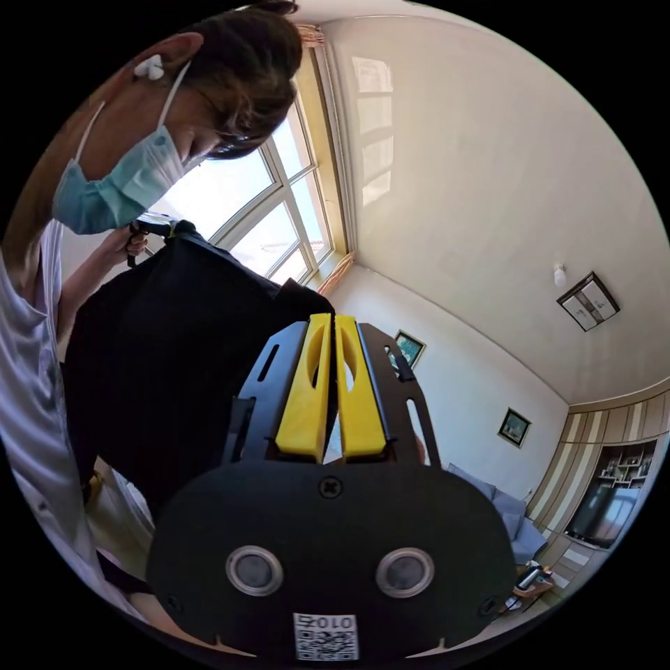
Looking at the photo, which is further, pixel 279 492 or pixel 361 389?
pixel 361 389

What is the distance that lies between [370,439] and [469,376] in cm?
317.9

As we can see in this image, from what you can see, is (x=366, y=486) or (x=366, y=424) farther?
(x=366, y=424)

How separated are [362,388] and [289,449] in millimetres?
36

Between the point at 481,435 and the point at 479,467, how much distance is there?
47.3cm

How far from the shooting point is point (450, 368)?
2592mm

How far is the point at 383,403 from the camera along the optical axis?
0.072 metres

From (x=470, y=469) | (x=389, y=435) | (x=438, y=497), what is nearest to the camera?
(x=438, y=497)

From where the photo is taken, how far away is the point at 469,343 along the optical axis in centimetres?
265.4

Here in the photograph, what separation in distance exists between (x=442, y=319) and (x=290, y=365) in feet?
10.751

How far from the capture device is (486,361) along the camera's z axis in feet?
8.232

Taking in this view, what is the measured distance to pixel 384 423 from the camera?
6.6 cm

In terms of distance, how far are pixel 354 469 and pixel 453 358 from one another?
10.293 ft

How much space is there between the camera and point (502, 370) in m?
2.408

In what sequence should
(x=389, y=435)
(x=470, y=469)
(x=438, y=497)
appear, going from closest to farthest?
(x=438, y=497), (x=389, y=435), (x=470, y=469)

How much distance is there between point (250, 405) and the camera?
0.231 ft

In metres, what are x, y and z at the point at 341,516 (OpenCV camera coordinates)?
(0.002, 0.045, 0.039)

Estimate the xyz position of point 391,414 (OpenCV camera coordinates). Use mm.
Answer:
(21, 27, 68)

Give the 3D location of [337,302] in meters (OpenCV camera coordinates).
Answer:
(0.030, -0.654, 3.225)

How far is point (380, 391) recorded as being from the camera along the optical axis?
7.6 centimetres

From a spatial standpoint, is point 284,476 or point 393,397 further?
point 393,397

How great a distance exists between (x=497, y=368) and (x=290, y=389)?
11.515 ft

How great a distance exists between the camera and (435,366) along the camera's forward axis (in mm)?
2642
